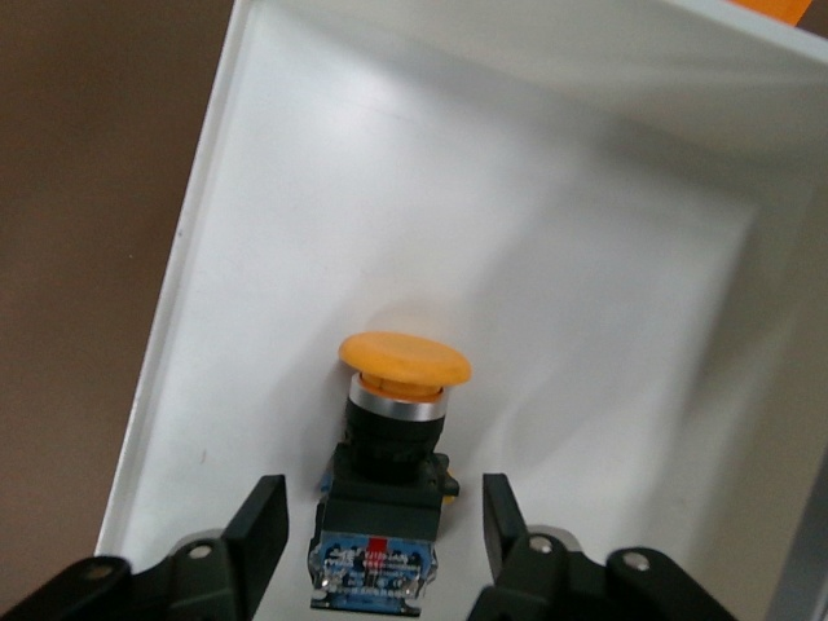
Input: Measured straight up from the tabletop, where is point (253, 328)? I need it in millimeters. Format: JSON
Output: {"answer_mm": 216}
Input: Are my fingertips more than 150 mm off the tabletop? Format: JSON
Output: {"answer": true}
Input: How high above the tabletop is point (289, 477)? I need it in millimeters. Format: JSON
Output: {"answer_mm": 215}
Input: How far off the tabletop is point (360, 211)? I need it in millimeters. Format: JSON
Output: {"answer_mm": 215}
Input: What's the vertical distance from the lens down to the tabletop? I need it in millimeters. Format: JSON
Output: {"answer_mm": 375}
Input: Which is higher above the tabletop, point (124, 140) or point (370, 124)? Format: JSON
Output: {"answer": "point (370, 124)"}
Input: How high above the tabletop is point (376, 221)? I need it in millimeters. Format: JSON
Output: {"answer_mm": 215}
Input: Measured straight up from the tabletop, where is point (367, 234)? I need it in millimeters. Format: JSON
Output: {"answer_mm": 215}
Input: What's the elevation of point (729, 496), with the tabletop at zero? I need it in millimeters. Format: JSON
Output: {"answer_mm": 227}
